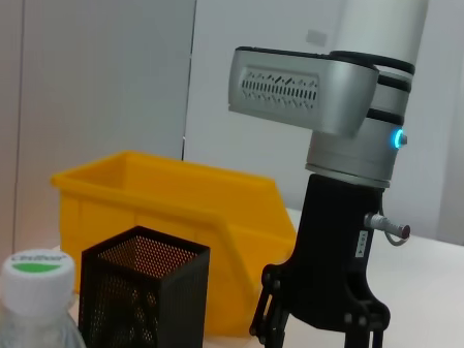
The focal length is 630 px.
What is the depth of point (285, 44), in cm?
95.6
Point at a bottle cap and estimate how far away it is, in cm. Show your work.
Pixel: (37, 276)
Endpoints: (2, 283), (73, 283)
Apparent span = 73 - 2 = 71 px
Real span ≈ 3.0 cm
Distance = focal length · real span / apparent span = 630 · 3.0 / 71 = 26.6 cm
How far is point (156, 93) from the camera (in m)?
0.91
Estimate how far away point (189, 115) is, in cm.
102.1
